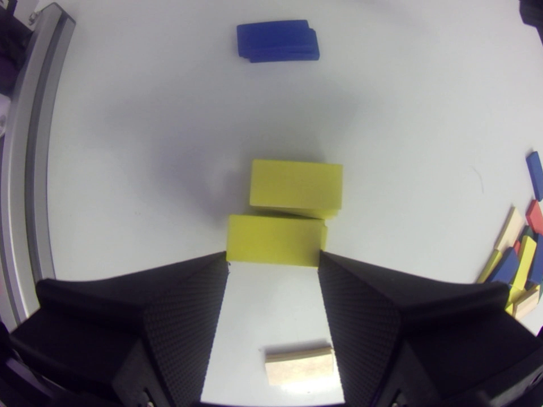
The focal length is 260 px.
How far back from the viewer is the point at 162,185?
0.139 metres

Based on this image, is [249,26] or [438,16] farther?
[438,16]

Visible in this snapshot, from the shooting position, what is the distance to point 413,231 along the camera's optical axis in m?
0.139

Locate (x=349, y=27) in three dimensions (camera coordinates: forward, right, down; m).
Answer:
(0.141, 0.053, -0.120)

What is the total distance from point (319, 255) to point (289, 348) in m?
0.061

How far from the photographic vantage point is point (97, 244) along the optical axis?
0.454 ft

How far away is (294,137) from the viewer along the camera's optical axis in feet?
0.458

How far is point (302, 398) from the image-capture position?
0.137 meters

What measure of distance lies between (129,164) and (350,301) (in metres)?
0.140

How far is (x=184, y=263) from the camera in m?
0.106

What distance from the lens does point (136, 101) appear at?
0.460ft

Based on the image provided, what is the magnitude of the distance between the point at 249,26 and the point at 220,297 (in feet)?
0.497

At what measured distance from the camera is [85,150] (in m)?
0.140

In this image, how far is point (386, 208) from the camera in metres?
0.139

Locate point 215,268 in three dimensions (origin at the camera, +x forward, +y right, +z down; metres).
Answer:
(0.118, -0.026, 0.031)

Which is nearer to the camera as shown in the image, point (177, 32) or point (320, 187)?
point (320, 187)

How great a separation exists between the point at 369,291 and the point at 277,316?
3.02 inches

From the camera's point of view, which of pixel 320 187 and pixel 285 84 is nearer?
pixel 320 187

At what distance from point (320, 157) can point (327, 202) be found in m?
0.035

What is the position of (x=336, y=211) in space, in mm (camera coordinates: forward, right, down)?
(119, 30, 4)

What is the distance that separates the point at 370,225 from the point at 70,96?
0.229 m
